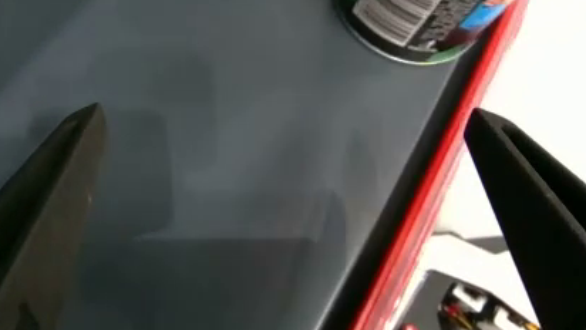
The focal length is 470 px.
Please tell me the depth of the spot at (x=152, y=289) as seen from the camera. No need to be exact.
0.15 m
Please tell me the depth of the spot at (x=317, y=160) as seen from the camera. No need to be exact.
0.18 m
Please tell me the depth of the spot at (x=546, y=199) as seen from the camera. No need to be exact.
0.10 m
